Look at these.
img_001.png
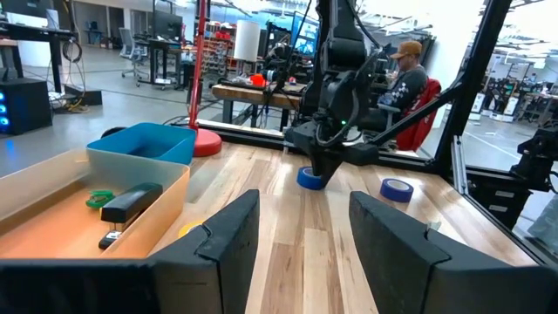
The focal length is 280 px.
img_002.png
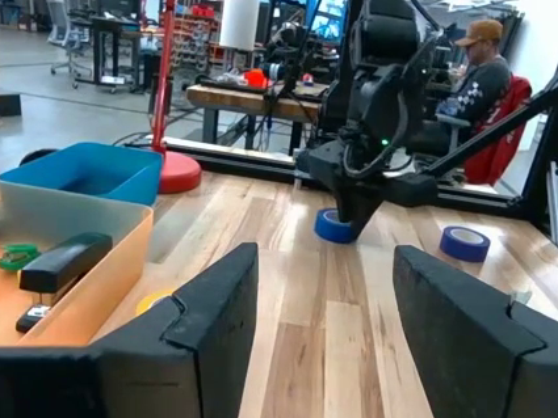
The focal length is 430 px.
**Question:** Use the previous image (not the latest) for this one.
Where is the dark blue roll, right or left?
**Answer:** right

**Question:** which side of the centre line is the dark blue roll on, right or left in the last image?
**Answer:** right

